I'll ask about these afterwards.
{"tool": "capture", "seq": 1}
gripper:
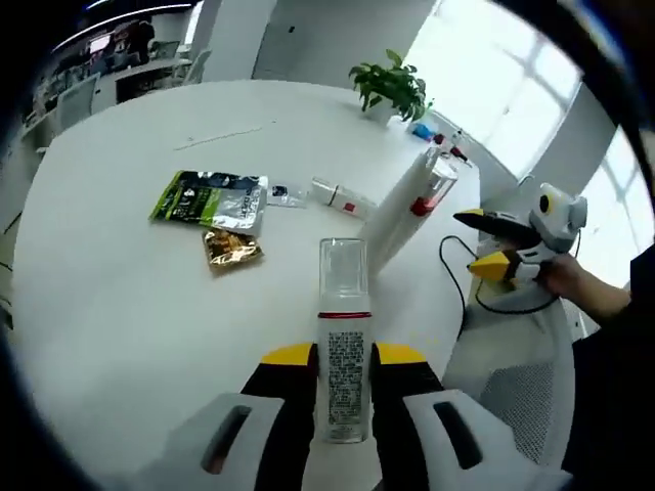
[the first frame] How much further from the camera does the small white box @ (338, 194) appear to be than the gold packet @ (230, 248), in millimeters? 97
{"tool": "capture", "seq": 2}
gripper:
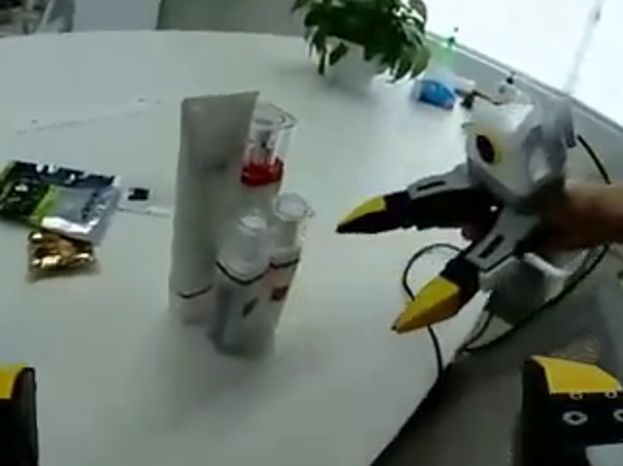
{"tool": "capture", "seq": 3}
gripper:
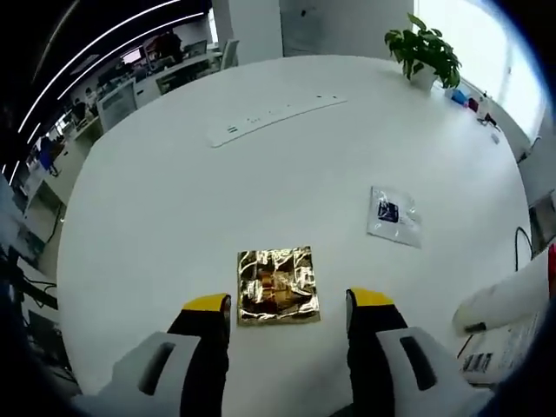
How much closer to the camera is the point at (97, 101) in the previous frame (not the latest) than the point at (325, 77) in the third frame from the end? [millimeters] 1610
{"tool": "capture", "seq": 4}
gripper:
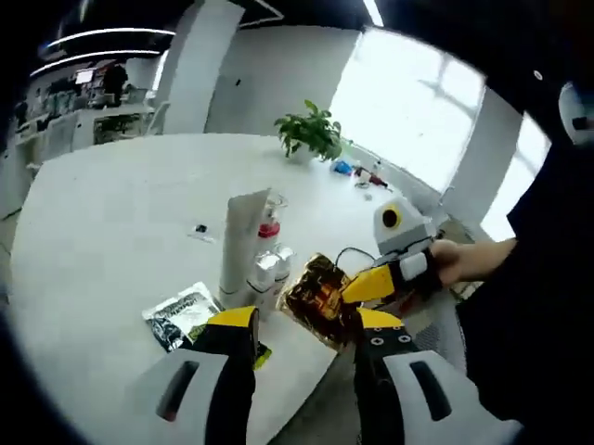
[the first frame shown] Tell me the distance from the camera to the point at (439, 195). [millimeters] 186
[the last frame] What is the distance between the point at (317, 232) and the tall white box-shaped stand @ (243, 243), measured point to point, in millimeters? 346
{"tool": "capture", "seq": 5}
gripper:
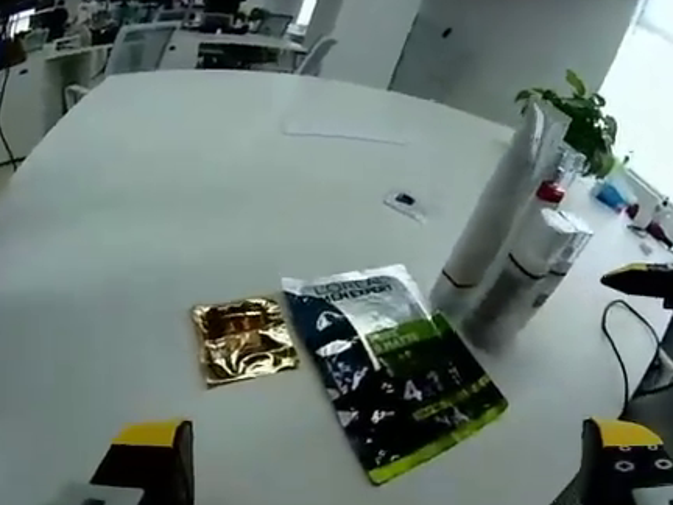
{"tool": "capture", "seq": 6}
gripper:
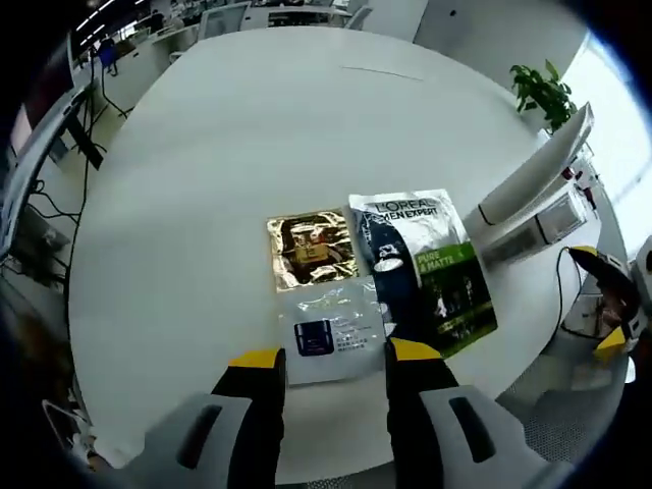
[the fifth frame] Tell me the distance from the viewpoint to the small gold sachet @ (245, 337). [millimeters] 210
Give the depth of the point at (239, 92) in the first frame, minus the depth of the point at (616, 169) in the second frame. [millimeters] -1236
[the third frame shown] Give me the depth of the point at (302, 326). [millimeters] 119
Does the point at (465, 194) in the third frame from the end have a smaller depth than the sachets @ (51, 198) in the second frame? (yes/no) no
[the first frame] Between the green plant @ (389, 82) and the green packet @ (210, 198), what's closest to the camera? green packet
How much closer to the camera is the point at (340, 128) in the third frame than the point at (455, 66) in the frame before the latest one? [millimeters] 2563
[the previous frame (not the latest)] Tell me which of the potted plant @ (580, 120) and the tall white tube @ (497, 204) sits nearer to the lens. tall white tube
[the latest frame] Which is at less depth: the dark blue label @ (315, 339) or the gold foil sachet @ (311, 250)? dark blue label
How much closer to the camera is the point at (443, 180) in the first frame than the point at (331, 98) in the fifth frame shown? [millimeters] 626
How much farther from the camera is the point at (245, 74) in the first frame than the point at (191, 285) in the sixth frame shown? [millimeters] 1873
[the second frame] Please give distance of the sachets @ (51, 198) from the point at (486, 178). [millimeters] 422
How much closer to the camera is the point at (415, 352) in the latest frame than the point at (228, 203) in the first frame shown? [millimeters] 187
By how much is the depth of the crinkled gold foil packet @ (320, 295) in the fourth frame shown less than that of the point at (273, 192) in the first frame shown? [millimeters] 176
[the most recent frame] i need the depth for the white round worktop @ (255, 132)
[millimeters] 214
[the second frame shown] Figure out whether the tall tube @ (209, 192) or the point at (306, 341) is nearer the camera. tall tube @ (209, 192)
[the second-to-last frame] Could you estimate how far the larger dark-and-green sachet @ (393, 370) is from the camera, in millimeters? 209
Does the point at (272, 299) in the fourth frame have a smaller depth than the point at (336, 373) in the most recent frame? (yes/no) no
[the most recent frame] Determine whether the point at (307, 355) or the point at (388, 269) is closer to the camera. point at (307, 355)
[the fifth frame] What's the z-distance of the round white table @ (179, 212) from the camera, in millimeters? 298
